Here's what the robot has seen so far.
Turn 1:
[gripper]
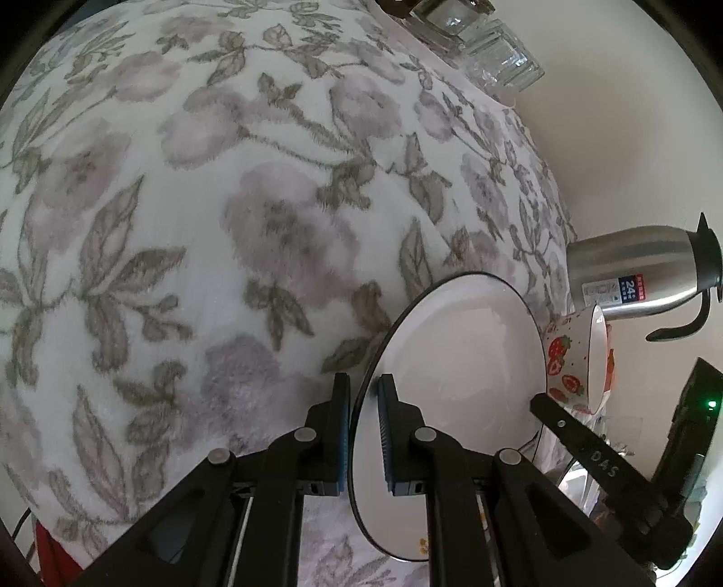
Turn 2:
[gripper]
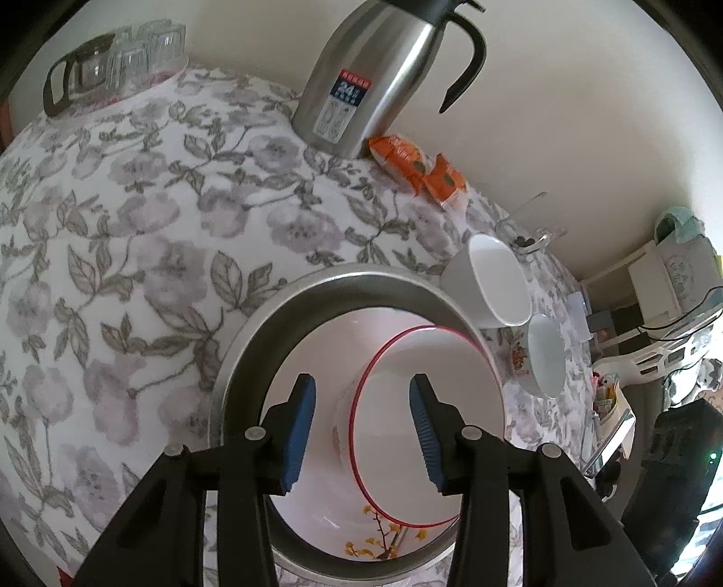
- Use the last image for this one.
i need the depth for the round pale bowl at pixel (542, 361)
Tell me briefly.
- Close to 33.5 centimetres.
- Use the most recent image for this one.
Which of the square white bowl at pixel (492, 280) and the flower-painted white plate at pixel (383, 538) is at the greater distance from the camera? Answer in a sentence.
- I think the square white bowl.
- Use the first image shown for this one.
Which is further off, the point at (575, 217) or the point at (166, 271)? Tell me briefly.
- Probably the point at (575, 217).
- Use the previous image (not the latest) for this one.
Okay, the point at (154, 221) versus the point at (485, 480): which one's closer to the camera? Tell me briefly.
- the point at (485, 480)
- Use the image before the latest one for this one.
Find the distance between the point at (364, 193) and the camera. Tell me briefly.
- About 14.5 centimetres.
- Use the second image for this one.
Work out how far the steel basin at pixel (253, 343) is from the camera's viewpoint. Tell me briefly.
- 14.3 centimetres or so.
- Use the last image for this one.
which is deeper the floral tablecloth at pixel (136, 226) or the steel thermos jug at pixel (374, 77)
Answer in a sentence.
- The steel thermos jug is farther.
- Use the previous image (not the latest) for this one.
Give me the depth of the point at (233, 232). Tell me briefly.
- 10.9 centimetres, roughly.
